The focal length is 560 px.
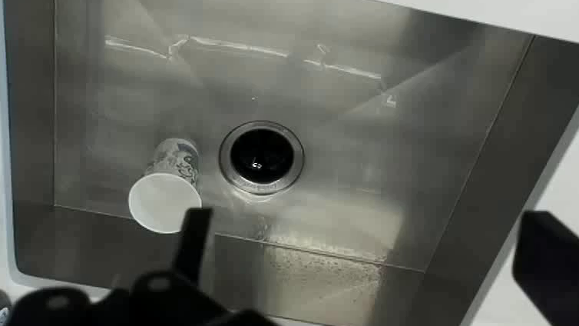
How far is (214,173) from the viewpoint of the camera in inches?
31.25

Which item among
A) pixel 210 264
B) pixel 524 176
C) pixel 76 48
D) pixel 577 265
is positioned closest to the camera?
pixel 577 265

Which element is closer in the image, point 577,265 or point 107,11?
point 577,265

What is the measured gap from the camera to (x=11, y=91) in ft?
1.801

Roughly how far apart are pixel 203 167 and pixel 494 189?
380mm

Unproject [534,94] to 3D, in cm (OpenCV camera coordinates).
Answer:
(27.3, -7.6, 65.2)

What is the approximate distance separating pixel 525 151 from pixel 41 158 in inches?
22.92

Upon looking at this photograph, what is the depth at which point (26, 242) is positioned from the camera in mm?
693

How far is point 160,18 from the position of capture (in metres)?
0.667

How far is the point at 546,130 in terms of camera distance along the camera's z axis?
608 millimetres

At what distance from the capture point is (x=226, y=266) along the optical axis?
793mm

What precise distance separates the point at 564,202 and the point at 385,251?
306mm

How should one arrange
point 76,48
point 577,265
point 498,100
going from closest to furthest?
point 577,265
point 76,48
point 498,100

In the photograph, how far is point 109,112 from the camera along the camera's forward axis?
2.420 feet

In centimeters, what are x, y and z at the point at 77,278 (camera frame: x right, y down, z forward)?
(-27.0, 14.7, 69.8)

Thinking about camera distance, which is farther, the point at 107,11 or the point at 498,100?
the point at 498,100

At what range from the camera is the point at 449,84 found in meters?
0.719

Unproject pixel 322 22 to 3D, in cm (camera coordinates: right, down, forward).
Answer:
(3.9, -16.6, 67.4)

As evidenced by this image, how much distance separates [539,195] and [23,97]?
0.558m

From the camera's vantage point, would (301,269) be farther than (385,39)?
Yes

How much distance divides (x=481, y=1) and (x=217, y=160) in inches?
16.42

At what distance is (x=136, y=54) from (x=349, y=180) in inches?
13.23

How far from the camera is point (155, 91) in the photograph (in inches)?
28.43
